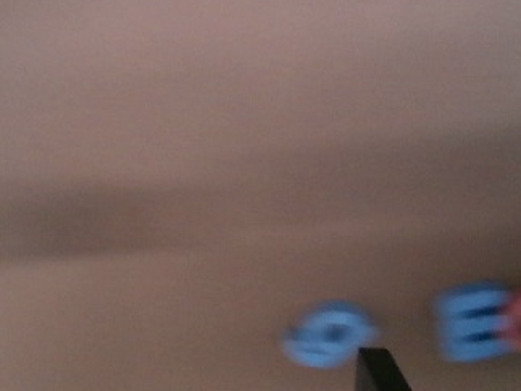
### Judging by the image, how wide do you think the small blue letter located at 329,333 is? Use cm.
4cm

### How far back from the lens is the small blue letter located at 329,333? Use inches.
11in

